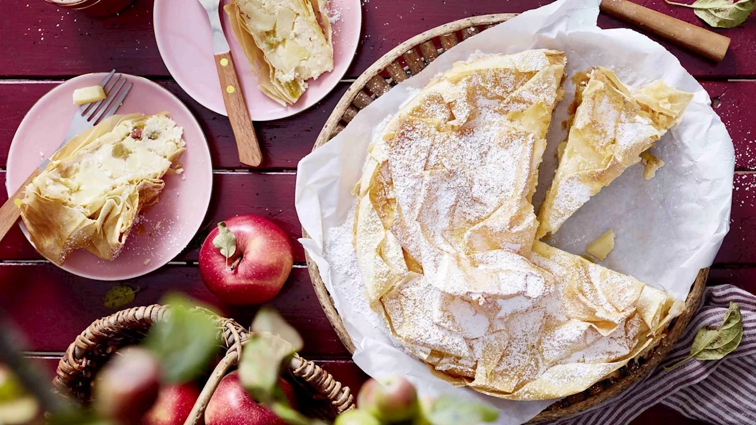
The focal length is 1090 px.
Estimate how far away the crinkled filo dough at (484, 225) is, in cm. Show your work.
Endpoints: (527, 49), (525, 399)
Actual span ≈ 26.9 cm
Span in pixels = sqrt((527 - 525)^2 + (399 - 49)^2) = 350 px
Distance from the camera = focal length * actual span / span in pixels = 1090 * 26.9 / 350 = 83.8 cm
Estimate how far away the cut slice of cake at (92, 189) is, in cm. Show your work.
Endpoints: (165, 113), (41, 255)
Actual span ≈ 15.5 cm
Span in pixels = sqrt((165 - 41)^2 + (255 - 113)^2) = 189 px
Distance from the camera = focal length * actual span / span in pixels = 1090 * 15.5 / 189 = 89.4 cm
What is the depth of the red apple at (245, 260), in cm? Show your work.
Endpoints: (198, 260), (293, 260)
Actual span ≈ 7.7 cm
Span in pixels = 293 - 198 = 95 px
Distance from the camera = focal length * actual span / span in pixels = 1090 * 7.7 / 95 = 88.3 cm
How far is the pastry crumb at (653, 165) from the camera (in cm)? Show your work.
Endpoints: (648, 150), (648, 180)
Actual span ≈ 2.3 cm
Span in pixels = 180 - 150 = 30 px
Distance from the camera = focal length * actual span / span in pixels = 1090 * 2.3 / 30 = 83.6 cm
